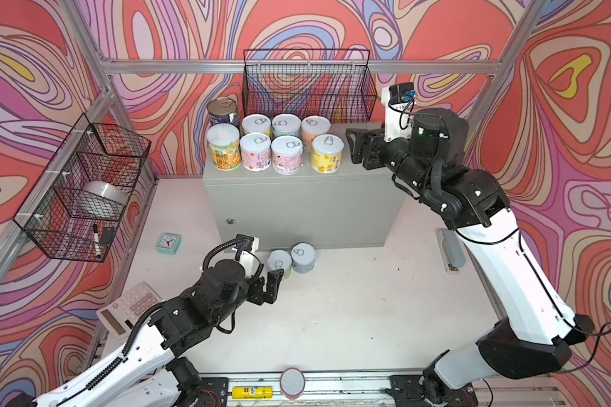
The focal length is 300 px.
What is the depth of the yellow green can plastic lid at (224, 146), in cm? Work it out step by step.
True span ~ 11.7 cm
Opposite edges: (222, 121), (227, 170)
Apparent span = sqrt((227 - 222)**2 + (170 - 121)**2) = 49 px
Distance from the camera = focal length * true span / apparent span = 300 * 11.7 / 49 = 71.6 cm
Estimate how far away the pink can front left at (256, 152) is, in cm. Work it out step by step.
True span ~ 7.3 cm
Opposite edges: (240, 152), (271, 152)
Apparent span = 271 - 240 = 31 px
Distance from the camera = focal length * true span / apparent span = 300 * 7.3 / 31 = 70.6 cm
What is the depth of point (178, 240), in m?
1.009
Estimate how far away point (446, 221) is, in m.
0.448
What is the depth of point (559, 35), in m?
0.754
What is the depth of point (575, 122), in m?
0.704
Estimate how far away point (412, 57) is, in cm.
92.9
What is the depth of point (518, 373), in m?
0.438
